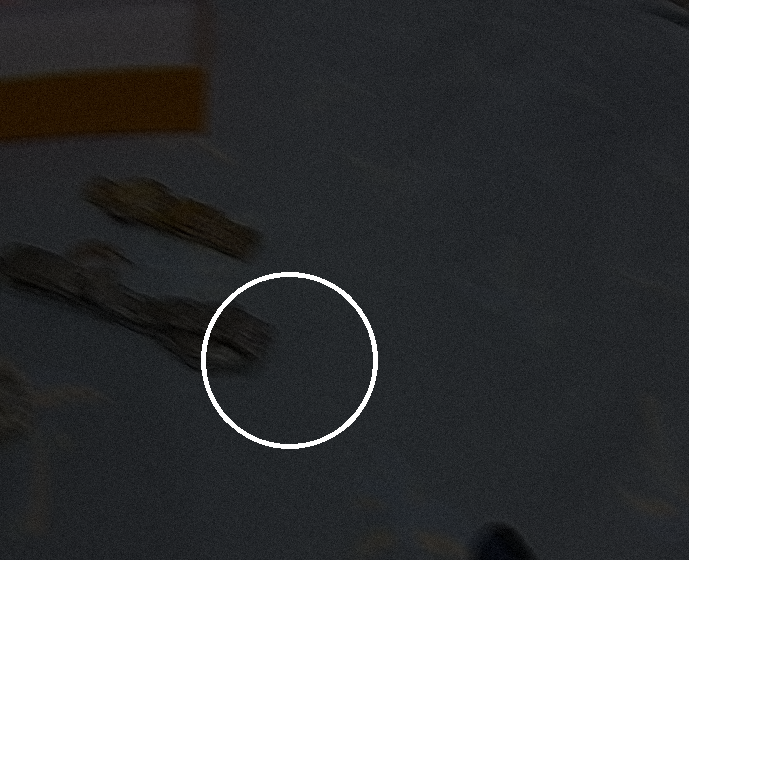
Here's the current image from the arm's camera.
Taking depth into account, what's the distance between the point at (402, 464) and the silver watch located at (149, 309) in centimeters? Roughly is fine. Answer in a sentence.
It's about 9 centimetres.

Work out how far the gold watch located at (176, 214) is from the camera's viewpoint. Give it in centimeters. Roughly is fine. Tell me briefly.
Roughly 22 centimetres from the viewpoint.

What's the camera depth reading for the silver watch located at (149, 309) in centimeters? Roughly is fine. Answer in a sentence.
I'd say 19 centimetres.

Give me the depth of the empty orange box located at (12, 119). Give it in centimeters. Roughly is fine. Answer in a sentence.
The empty orange box located at (12, 119) sits about 26 centimetres away.

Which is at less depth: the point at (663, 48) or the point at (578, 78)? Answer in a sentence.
The point at (578, 78) is closer to the camera.

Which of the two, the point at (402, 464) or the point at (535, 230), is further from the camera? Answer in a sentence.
The point at (535, 230) lies farther out.

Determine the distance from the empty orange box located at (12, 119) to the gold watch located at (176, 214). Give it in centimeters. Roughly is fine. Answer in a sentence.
That's roughly 11 centimetres.

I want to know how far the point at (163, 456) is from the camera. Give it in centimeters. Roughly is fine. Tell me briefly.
15 centimetres or so.

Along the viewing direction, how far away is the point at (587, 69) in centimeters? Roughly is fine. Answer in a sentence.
It's 43 centimetres away.

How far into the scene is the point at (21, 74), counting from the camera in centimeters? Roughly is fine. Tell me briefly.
Maybe 33 centimetres.

